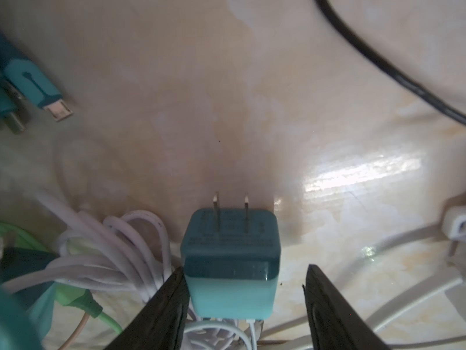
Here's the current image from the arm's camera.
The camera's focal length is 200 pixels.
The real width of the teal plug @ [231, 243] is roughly 3.9 centimeters.
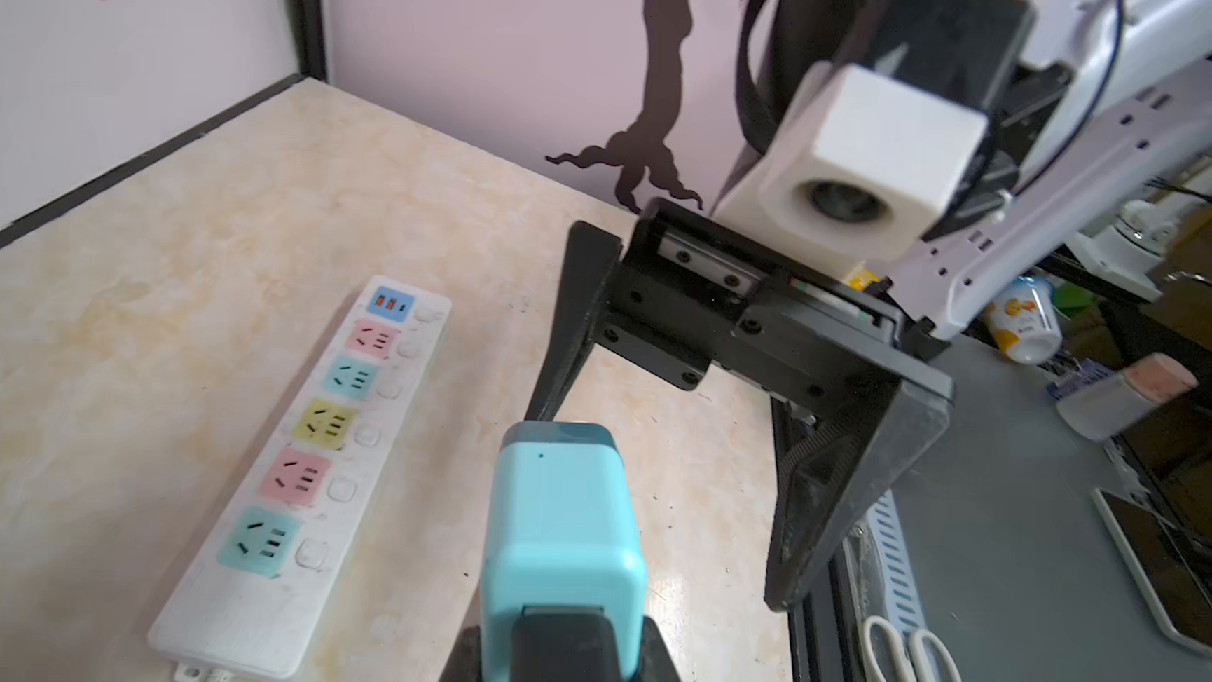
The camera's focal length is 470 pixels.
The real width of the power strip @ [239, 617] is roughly 8.0 centimeters.
